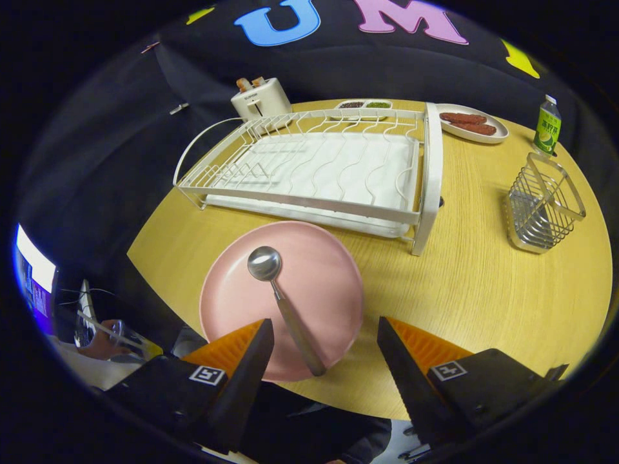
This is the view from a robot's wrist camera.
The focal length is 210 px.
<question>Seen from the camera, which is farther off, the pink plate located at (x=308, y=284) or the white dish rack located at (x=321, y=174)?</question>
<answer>white dish rack</answer>
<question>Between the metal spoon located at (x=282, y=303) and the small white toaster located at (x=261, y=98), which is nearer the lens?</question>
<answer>metal spoon</answer>
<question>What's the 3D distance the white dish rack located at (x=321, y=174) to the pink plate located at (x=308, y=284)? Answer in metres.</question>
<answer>0.197</answer>
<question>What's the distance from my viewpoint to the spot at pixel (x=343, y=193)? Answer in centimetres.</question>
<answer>27.2</answer>
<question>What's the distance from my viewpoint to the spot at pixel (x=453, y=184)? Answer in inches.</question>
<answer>9.7</answer>
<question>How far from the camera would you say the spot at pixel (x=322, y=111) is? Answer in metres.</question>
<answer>0.325</answer>
